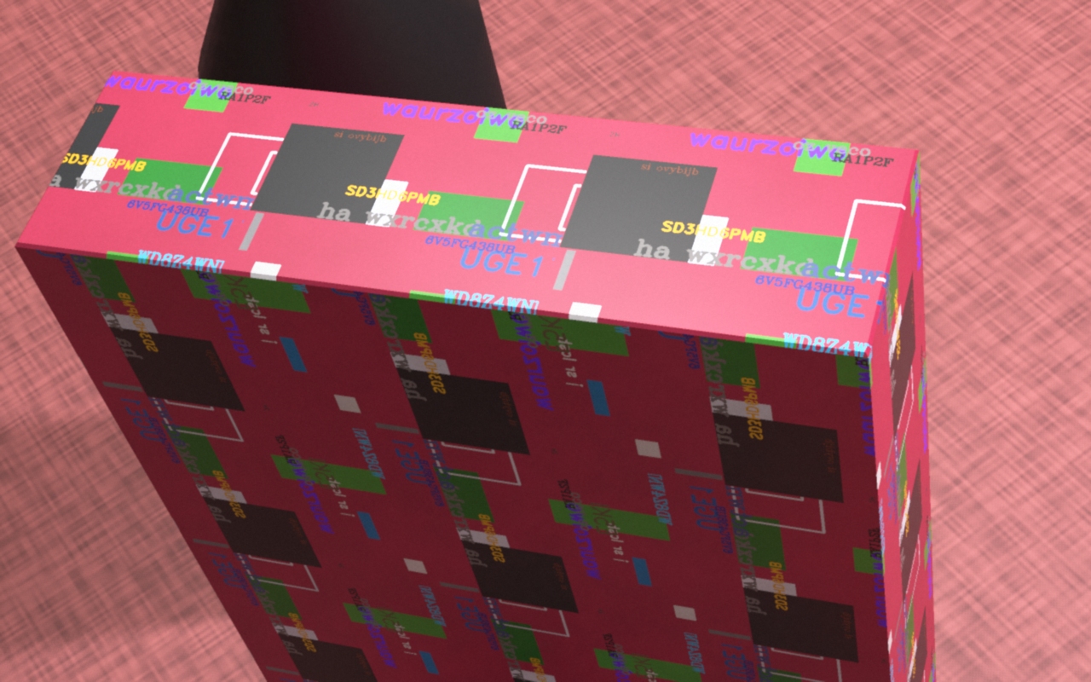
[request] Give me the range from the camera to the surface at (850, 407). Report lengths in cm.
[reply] about 42.1 centimetres
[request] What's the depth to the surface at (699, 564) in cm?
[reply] about 49.2 centimetres
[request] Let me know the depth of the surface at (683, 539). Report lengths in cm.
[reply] about 48.5 centimetres
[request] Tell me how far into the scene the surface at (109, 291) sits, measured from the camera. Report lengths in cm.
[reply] about 46.9 centimetres
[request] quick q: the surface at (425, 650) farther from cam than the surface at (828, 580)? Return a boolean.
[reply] true
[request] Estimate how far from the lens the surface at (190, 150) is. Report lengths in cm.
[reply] about 47.4 centimetres
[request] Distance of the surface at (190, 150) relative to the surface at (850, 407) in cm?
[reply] about 16.8 centimetres
